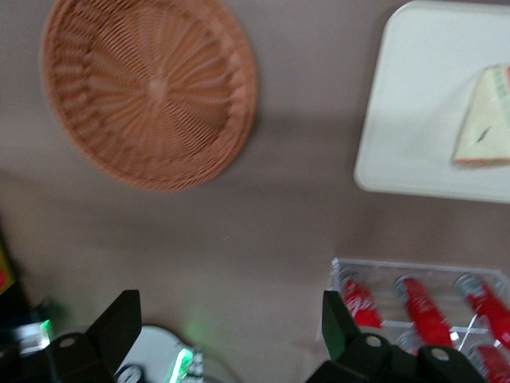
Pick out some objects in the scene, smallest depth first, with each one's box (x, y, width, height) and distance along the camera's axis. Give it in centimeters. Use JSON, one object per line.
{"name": "white plastic tray", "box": [355, 1, 155, 202], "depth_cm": 42.4}
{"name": "round wicker basket", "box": [42, 0, 215, 191], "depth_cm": 46.3}
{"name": "red soda bottle", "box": [394, 275, 59, 72], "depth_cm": 48.3}
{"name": "red soda bottle", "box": [339, 267, 43, 62], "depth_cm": 52.2}
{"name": "red soda bottle", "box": [455, 274, 55, 75], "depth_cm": 53.5}
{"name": "clear plastic organizer", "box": [330, 258, 180, 103], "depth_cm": 59.7}

